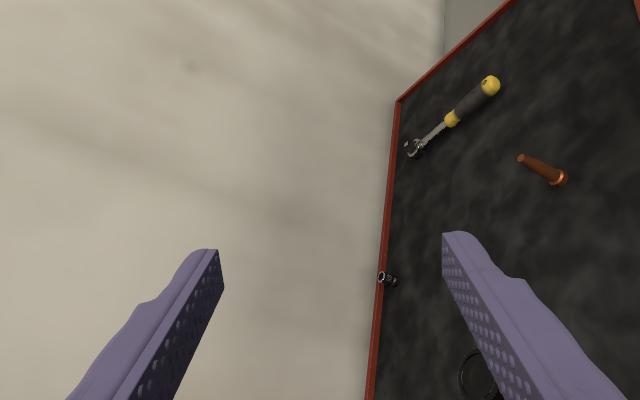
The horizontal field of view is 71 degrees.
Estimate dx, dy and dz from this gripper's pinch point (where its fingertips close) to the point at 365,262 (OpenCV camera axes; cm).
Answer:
(7.2, 8.2, 58.6)

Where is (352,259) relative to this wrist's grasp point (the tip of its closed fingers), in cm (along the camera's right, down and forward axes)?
(5.0, 7.5, 57.6)

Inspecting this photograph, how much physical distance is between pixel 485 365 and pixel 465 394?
0.032 metres

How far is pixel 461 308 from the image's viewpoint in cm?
13.8

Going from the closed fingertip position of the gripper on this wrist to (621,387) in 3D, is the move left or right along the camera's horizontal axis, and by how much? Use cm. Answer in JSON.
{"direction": "right", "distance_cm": 24.3}

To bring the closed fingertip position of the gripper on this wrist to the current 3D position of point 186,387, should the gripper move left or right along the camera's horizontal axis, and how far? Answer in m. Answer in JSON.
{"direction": "left", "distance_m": 0.167}

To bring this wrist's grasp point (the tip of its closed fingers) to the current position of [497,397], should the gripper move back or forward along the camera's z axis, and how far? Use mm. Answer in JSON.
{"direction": "forward", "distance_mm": 201}

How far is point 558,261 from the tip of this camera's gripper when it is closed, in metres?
0.386

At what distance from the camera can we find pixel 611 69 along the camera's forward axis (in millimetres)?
494

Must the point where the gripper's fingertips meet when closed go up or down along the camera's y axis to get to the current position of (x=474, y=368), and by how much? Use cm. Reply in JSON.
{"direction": "down", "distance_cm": 12.5}

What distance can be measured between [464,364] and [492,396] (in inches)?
1.67

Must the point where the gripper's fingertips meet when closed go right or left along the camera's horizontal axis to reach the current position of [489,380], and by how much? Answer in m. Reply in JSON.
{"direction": "right", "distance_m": 0.138}

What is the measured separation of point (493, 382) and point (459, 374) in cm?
3.9

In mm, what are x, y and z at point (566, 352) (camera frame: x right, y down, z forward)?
(51, 32, 94)

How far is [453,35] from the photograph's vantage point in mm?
1077

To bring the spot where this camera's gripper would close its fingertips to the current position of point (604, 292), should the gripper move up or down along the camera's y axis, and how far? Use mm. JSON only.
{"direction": "down", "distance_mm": 62}

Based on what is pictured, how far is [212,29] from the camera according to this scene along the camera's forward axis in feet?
2.572

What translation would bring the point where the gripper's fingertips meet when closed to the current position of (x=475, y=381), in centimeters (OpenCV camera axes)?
(13.0, 13.4, 22.3)

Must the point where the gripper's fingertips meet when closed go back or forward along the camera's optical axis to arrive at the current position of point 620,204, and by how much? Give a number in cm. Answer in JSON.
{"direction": "forward", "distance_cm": 26.1}

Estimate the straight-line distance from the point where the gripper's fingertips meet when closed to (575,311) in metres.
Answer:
0.364
